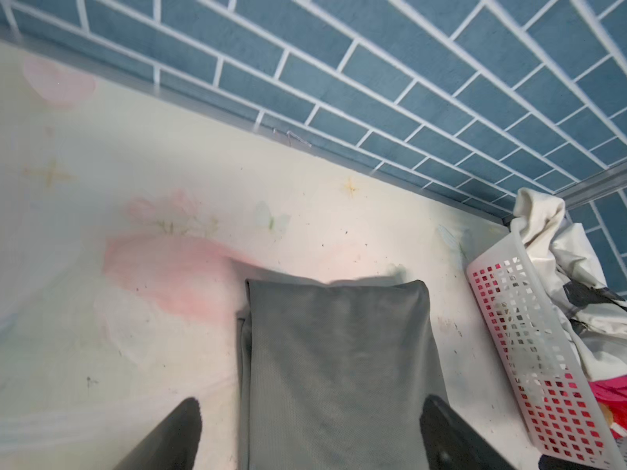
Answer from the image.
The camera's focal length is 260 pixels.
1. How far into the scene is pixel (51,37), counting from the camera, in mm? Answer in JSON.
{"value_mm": 282}
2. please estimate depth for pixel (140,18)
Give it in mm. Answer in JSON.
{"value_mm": 275}
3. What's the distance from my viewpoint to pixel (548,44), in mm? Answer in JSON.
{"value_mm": 319}
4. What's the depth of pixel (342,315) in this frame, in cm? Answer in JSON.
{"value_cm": 30.1}
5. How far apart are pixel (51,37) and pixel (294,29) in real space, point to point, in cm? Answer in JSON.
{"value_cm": 24.8}
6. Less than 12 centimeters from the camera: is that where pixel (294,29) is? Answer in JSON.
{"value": false}
